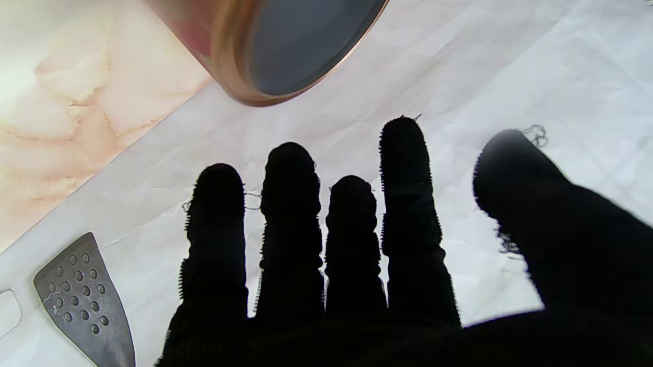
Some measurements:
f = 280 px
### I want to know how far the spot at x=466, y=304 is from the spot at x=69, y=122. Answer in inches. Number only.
17.1

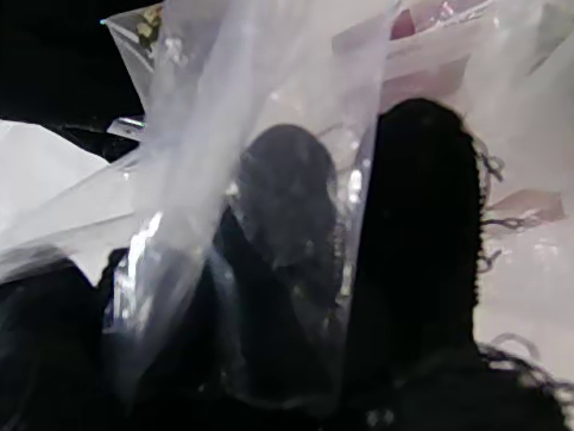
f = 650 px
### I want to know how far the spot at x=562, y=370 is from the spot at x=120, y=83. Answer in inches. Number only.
14.4

